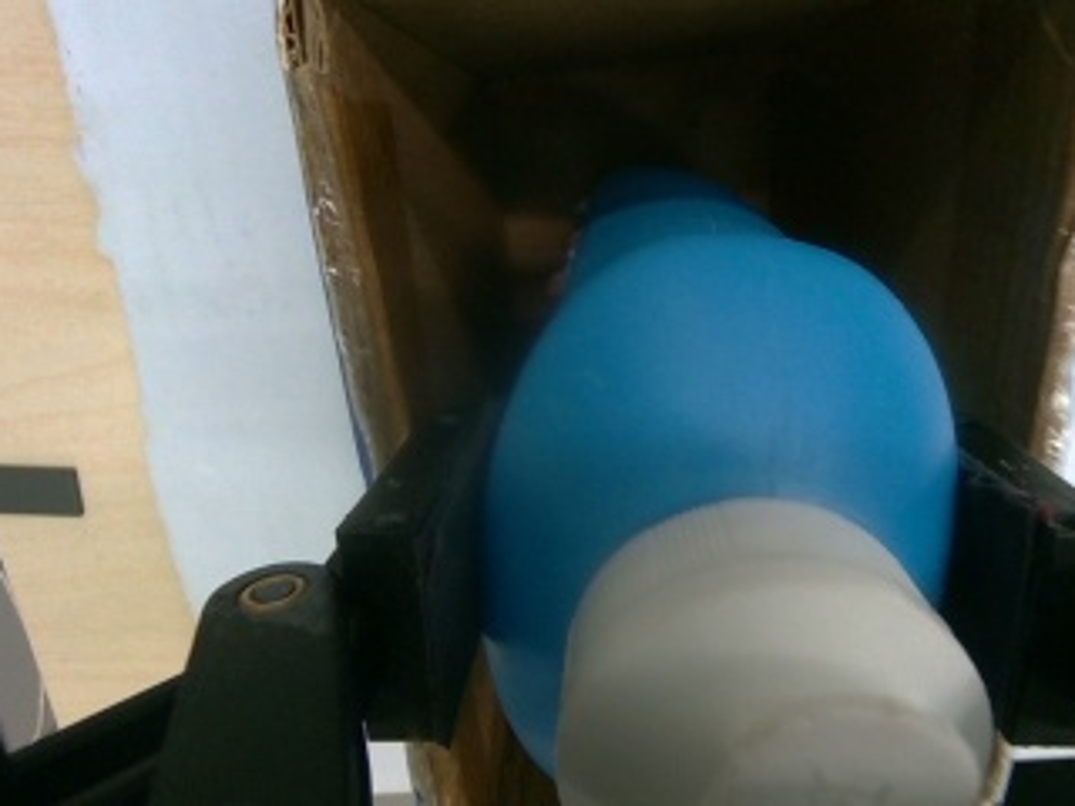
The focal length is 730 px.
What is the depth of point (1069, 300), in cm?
10.1
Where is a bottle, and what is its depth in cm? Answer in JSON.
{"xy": [720, 418], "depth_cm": 7.5}
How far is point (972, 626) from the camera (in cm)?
8.5
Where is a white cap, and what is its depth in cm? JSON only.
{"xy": [770, 673], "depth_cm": 5.2}
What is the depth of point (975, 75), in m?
0.121
